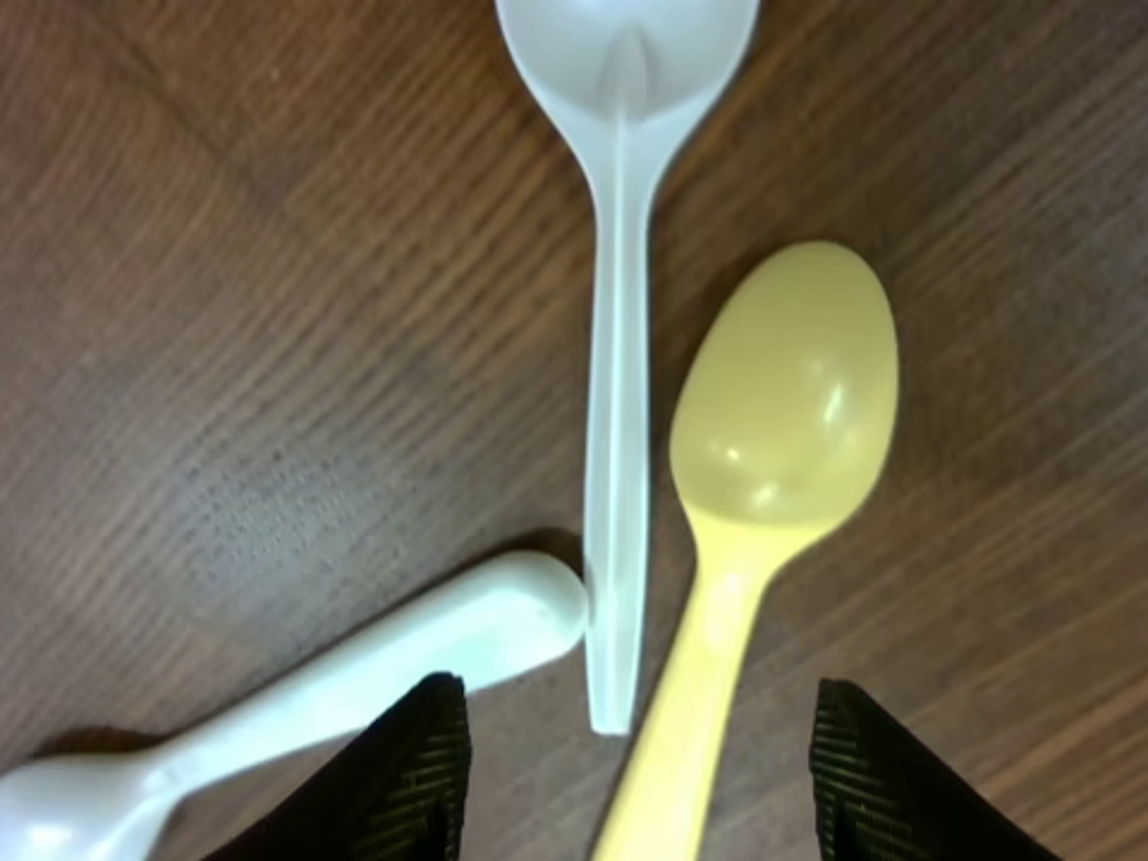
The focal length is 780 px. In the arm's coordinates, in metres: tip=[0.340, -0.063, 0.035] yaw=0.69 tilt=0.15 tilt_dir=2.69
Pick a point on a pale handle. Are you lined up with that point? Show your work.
Pale handle: at (689, 706)
Spot straight below the gripper: (655, 550)
Gap right in the picture ≈ 0.007 m
Gap up in the picture ≈ -0.031 m
Picture right, in the arm's axes = (cos(yaw), sin(yaw)) = (cos(0.69), sin(0.69)) = (0.771, 0.637)
Picture up, in the arm's axes = (-sin(yaw), cos(yaw)) = (-0.637, 0.771)
Move = gap right * picture right + gap up * picture up = 0.007 * (0.771, 0.637) + (-0.031) * (-0.637, 0.771) = (0.025, -0.019) m
Target = tip + move = (0.340, -0.063) + (0.025, -0.019) = (0.365, -0.082) m
Length of the move = sqrt(0.025^2 + (-0.019)^2) = 0.031 m
Lined up (within 0.02 m)? 0.031 >= 0.02, so no
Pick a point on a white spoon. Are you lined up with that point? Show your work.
White spoon: at (627, 60)
Spot straight below the gripper: (655, 550)
Gap right in the picture ≈ -0.005 m
Gap up in the picture ≈ 0.079 m
Picture right, in the arm's axes = (cos(yaw), sin(yaw)) = (cos(0.69), sin(0.69)) = (0.771, 0.637)
Picture up, in the arm's axes = (-sin(yaw), cos(yaw)) = (-0.637, 0.771)
Move = gap right * picture right + gap up * picture up = -0.005 * (0.771, 0.637) + 0.079 * (-0.637, 0.771) = (-0.054, 0.058) m
Target = tip + move = (0.340, -0.063) + (-0.054, 0.058) = (0.286, -0.005) m
Length of the move = sqrt((-0.054)^2 + 0.058^2) = 0.079 m
Lined up (within 0.02 m)? 0.079 >= 0.02, so no
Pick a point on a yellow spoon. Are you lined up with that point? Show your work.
Yellow spoon: at (785, 405)
Spot straight below the gripper: (655, 550)
Gap right in the picture ≈ 0.020 m
Gap up in the picture ≈ 0.030 m
Picture right, in the arm's axes = (cos(yaw), sin(yaw)) = (cos(0.69), sin(0.69)) = (0.771, 0.637)
Picture up, in the arm's axes = (-sin(yaw), cos(yaw)) = (-0.637, 0.771)
Move = gap right * picture right + gap up * picture up = 0.020 * (0.771, 0.637) + 0.030 * (-0.637, 0.771) = (-0.004, 0.036) m
Target = tip + move = (0.340, -0.063) + (-0.004, 0.036) = (0.336, -0.027) m
Length of the move = sqrt((-0.004)^2 + 0.036^2) = 0.036 m
Lined up (within 0.02 m)? 0.036 >= 0.02, so no
